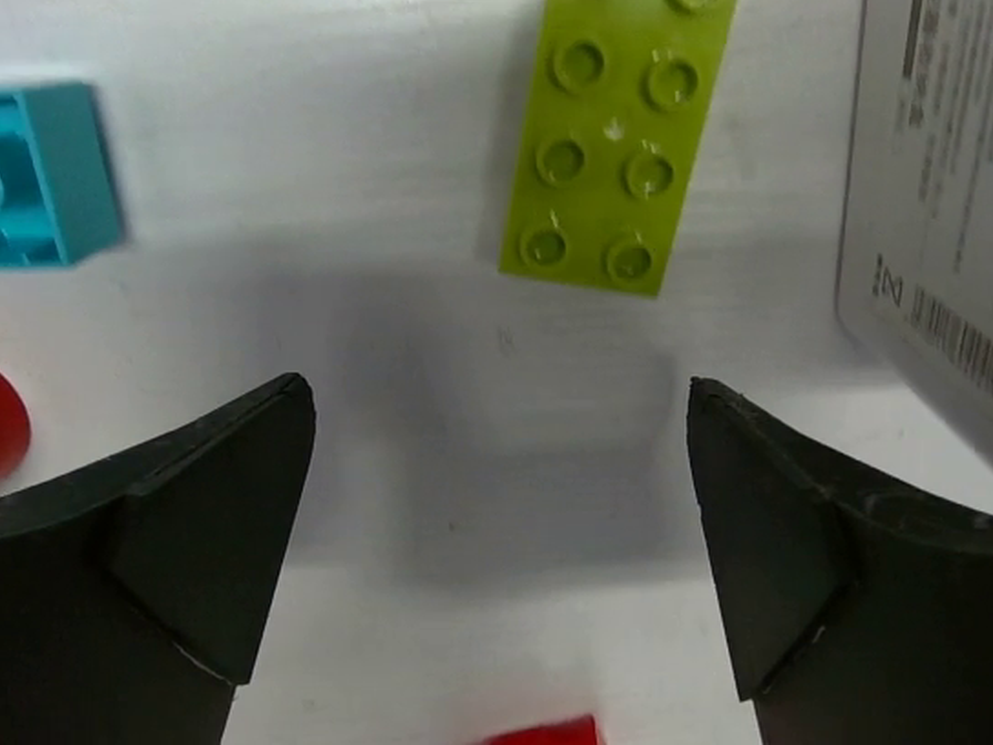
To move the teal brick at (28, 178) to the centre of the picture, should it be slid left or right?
right

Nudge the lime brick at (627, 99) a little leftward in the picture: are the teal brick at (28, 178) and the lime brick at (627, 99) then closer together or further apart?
closer together

